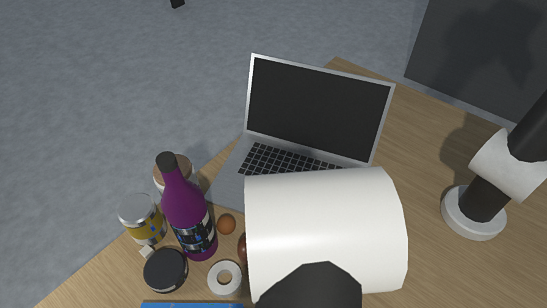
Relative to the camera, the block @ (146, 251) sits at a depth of 714 mm.
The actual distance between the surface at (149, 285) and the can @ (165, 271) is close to 38 mm.
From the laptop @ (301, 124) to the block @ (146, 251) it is 472 mm.
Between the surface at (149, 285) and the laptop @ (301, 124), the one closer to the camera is the surface at (149, 285).
